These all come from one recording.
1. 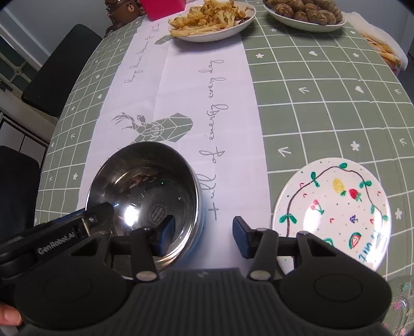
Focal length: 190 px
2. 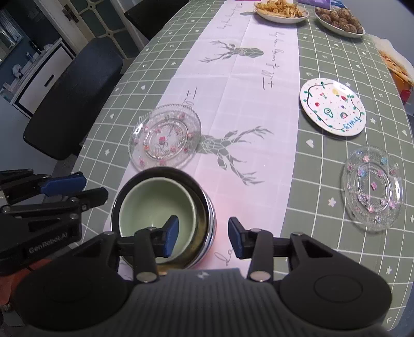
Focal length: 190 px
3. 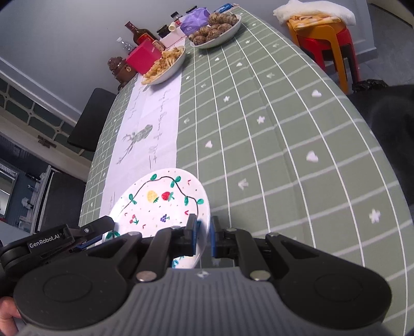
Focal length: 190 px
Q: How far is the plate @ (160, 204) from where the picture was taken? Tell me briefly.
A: About 19 centimetres from the camera.
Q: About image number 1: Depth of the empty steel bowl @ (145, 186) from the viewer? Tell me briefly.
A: 19 centimetres from the camera.
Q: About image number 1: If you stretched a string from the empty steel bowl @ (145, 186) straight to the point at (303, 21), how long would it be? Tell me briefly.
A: Around 40 centimetres.
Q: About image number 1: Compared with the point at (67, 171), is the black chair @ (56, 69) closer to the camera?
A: no
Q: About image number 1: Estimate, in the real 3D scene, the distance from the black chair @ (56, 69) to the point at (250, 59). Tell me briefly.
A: Straight line: 60 centimetres.
